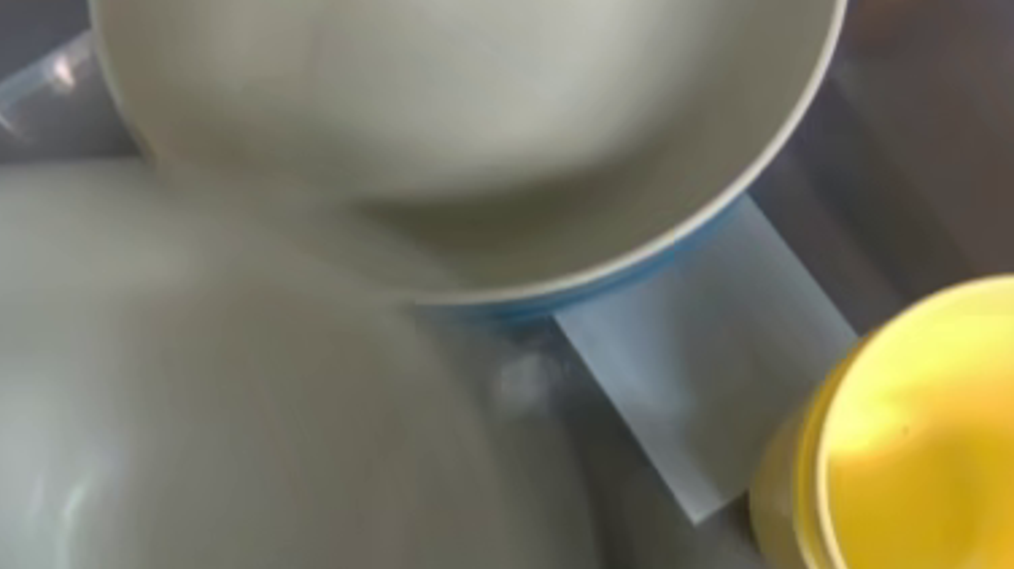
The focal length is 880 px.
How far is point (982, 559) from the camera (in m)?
0.210
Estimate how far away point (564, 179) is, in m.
0.246
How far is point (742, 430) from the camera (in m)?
0.253
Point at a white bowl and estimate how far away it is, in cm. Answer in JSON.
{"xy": [465, 25], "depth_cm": 26.2}
